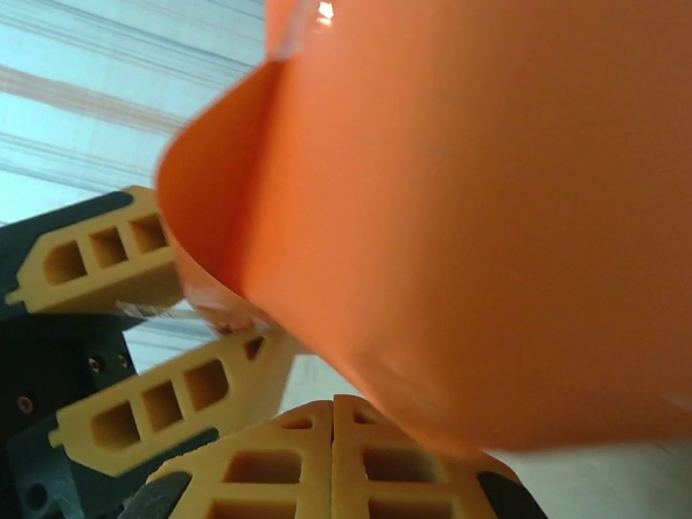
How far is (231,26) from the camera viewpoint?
668 mm

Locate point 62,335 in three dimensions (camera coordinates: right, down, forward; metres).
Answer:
(-0.089, 0.024, 0.141)

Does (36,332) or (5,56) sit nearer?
(36,332)

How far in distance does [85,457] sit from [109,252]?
5.2cm

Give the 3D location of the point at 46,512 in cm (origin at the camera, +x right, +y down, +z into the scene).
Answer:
(-7.2, 6.1, 10.8)

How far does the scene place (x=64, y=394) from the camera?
13.8 centimetres

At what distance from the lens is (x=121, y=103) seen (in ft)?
2.11

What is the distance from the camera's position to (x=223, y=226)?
0.06m

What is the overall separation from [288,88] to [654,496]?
9.3 centimetres

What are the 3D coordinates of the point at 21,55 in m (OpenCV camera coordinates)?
(-0.437, -0.275, 0.598)

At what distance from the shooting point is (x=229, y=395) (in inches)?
4.53

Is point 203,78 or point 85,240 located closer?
point 85,240

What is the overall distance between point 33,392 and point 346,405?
0.324 feet

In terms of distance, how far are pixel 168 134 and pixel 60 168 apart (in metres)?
0.16

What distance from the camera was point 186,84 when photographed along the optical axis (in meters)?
0.66

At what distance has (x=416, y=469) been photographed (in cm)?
7.4

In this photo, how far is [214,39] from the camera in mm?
665

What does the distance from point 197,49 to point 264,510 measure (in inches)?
28.39

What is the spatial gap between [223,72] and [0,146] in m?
0.32

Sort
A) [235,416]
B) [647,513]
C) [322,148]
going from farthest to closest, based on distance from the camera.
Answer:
[235,416] → [647,513] → [322,148]

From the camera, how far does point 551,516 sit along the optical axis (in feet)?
0.34

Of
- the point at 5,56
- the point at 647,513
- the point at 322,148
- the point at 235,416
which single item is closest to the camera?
the point at 322,148

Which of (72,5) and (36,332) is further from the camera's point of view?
(72,5)
